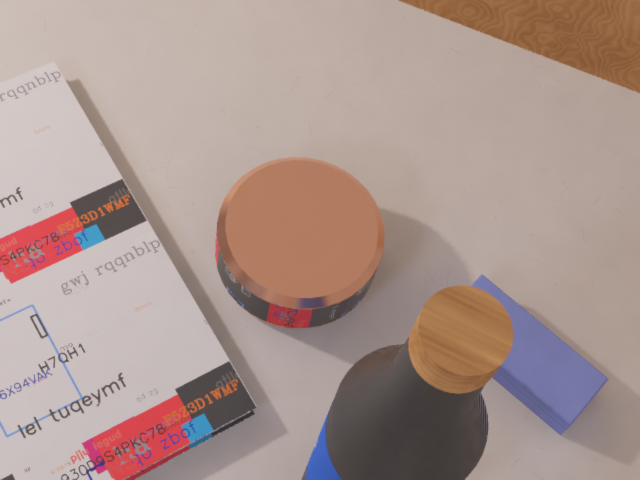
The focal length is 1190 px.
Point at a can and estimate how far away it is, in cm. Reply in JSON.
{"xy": [298, 242], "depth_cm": 59.2}
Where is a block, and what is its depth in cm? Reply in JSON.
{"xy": [543, 367], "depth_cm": 59.5}
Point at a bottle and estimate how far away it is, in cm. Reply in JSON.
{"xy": [418, 397], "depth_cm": 39.1}
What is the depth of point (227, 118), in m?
0.659
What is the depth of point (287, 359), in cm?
60.2
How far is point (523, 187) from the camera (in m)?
0.662
